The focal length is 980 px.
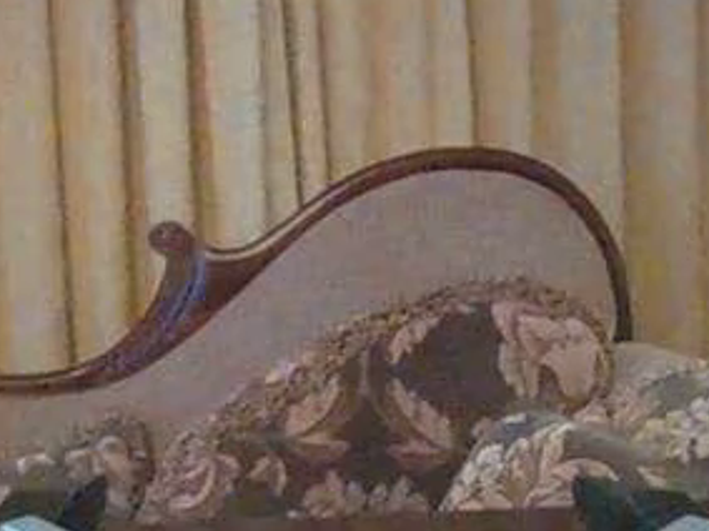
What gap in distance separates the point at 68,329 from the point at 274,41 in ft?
2.683

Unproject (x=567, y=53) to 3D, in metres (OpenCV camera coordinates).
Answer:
(0.491, -0.491, 2.308)

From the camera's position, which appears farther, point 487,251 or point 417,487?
point 487,251

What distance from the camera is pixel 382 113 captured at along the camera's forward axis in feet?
7.578

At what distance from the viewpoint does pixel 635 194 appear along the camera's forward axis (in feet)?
7.645

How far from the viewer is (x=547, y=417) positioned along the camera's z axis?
3.850 ft

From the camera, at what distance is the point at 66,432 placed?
1585 mm

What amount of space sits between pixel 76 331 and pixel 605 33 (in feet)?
4.608

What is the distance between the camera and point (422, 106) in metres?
2.300

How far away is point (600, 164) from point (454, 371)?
3.331 feet

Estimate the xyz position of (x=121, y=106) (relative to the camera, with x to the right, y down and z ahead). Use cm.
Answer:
(-53.4, -36.5, 222.0)

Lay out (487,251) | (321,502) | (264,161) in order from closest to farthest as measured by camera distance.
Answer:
1. (321,502)
2. (487,251)
3. (264,161)

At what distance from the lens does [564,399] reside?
4.770 ft

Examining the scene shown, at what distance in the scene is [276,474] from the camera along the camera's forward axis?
144.4cm

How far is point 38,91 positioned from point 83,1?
0.753ft

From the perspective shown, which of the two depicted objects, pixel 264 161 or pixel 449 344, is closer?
pixel 449 344

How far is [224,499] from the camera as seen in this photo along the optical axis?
56.20 inches

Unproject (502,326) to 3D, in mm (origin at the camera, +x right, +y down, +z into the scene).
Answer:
(218, 91, 1480)

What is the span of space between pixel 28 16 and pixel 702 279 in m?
1.680

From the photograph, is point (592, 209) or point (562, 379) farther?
point (592, 209)

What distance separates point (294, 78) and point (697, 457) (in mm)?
1409

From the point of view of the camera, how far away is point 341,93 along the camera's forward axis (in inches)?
89.87

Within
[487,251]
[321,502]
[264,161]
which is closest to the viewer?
[321,502]
